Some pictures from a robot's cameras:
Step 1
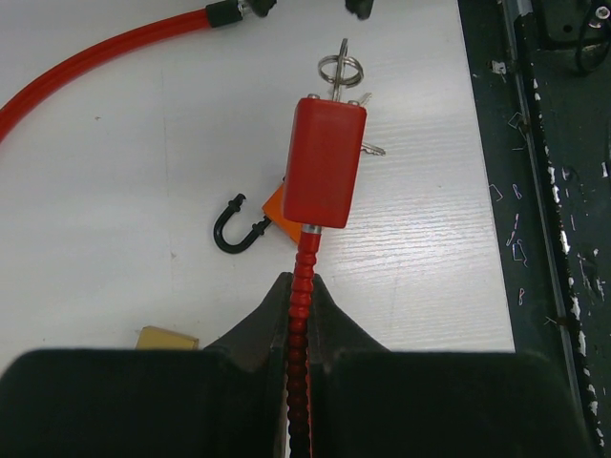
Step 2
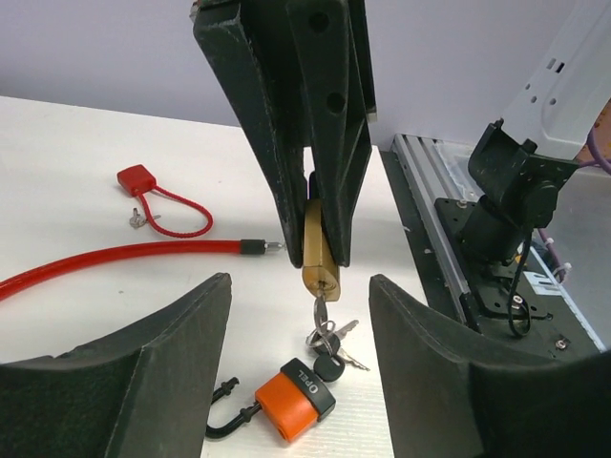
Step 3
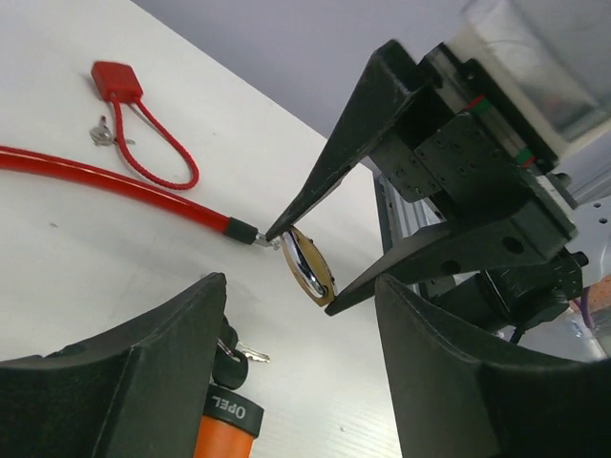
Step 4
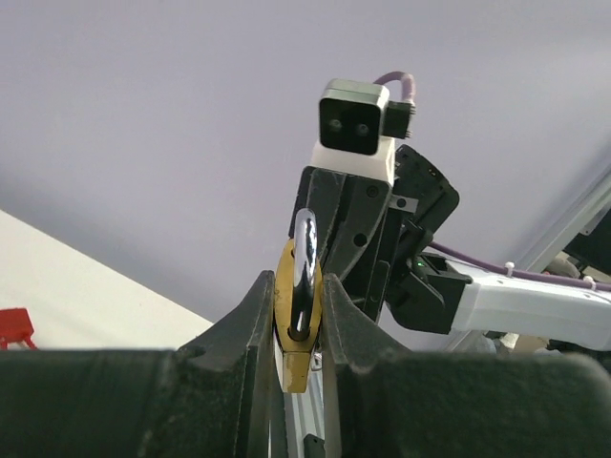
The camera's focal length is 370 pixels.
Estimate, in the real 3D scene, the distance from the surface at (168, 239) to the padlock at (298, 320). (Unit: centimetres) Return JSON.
{"value_cm": 57}
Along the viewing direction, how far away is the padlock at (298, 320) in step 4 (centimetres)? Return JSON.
{"value_cm": 11}
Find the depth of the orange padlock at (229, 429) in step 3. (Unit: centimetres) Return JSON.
{"value_cm": 19}
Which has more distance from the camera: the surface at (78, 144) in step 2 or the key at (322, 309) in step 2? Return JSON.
{"value": "surface at (78, 144) in step 2"}
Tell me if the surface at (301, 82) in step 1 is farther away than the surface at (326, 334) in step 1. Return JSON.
{"value": true}
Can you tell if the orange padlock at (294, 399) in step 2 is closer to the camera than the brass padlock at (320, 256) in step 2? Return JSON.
{"value": false}
